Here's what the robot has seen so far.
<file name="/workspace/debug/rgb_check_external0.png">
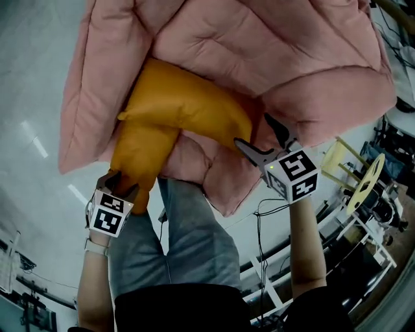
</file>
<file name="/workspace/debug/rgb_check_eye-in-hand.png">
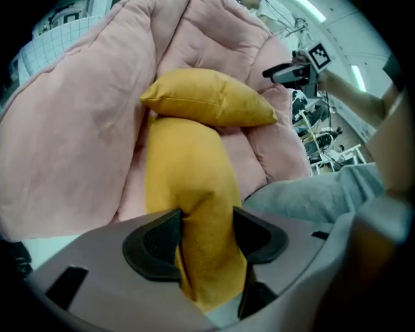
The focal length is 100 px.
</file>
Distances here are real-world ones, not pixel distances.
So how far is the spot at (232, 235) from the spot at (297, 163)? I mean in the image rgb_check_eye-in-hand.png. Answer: 11.1 inches
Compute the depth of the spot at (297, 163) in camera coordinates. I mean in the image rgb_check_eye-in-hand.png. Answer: 8.8 inches
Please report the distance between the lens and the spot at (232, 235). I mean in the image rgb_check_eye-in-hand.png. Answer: 3.2 inches
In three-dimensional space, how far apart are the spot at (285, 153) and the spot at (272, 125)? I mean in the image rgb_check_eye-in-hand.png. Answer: 4.3 inches
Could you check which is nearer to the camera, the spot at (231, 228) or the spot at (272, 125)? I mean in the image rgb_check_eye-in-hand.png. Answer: the spot at (231, 228)
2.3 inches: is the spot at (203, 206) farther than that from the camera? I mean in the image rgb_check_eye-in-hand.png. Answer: yes
